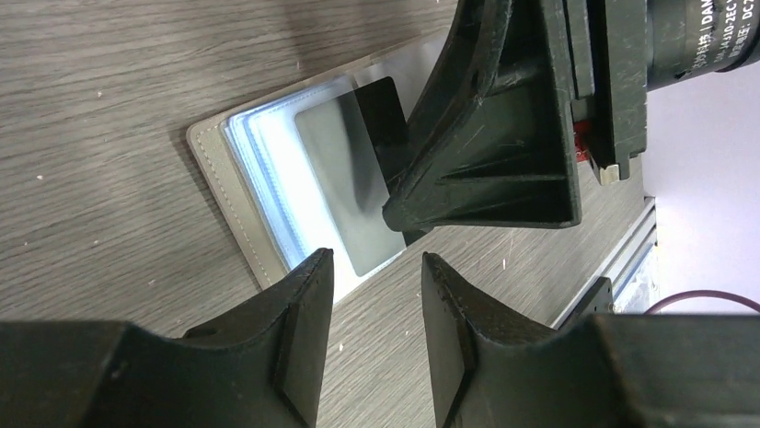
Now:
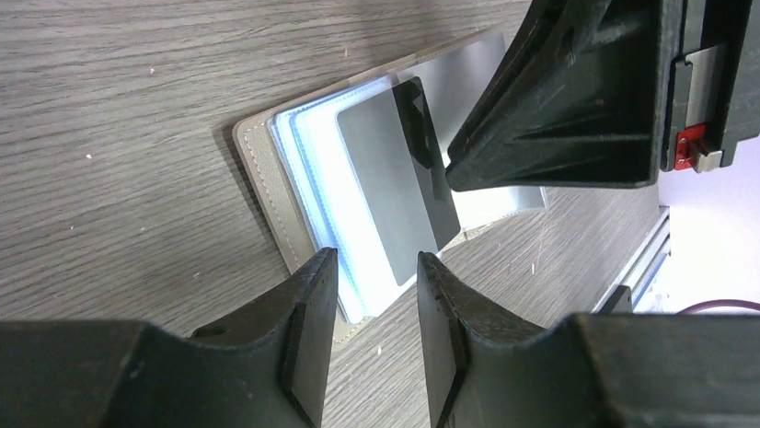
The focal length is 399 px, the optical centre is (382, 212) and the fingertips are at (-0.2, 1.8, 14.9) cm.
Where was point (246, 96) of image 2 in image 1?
[195, 111]
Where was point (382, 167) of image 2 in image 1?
[343, 167]
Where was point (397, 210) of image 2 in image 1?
[358, 209]
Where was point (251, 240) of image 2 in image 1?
[206, 248]
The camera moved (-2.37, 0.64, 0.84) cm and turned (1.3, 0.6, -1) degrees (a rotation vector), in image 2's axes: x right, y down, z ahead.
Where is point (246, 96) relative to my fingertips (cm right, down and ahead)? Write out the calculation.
Same point in image 1: (195, 111)
Lens distortion: small
Corrected for the turn = (195, 111) rotated by (-1.3, -0.6, 1) degrees = (193, 117)
Parallax in x = 193 - 246 = -53 px
Pixels from centre = 193 - 382 = -189 px
Depth = (focal length * move right - pixels from centre * move ahead) / parallax = (399 * (-2.37) - (-189) * 0.84) / (-53) = (-945.63 - (-158.76)) / (-53) = -786.87 / (-53) = 14.8 cm
Right of the camera = (x - centre x) * depth / focal length = (246 - 382) * 14.8 / 399 = -5.0 cm
Down from the camera = (y - centre y) * depth / focal length = (96 - 212) * 14.8 / 399 = -4.3 cm
From the fingertips = (right, down, depth) - fingertips = (-5.0, -4.3, 14.8) - (-0.2, 1.8, 14.9) = (-4.8, -6.1, -0.1) cm
Between the fingers? no
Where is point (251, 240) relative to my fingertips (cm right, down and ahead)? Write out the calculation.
Same point in image 1: (206, 248)
Lens distortion: small
Corrected for the turn = (206, 248) rotated by (-1.3, -0.6, 1) degrees = (200, 254)
Parallax in x = 200 - 251 = -51 px
Pixels from centre = 200 - 382 = -182 px
Depth = (focal length * move right - pixels from centre * move ahead) / parallax = (399 * (-2.37) - (-182) * 0.84) / (-51) = (-945.63 - (-152.88)) / (-51) = -792.75 / (-51) = 15.5 cm
Right of the camera = (x - centre x) * depth / focal length = (251 - 382) * 15.5 / 399 = -5.1 cm
Down from the camera = (y - centre y) * depth / focal length = (240 - 212) * 15.5 / 399 = 1.1 cm
From the fingertips = (right, down, depth) - fingertips = (-5.1, 1.1, 15.5) - (-0.2, 1.8, 14.9) = (-4.9, -0.7, 0.6) cm
Between the fingers? maybe
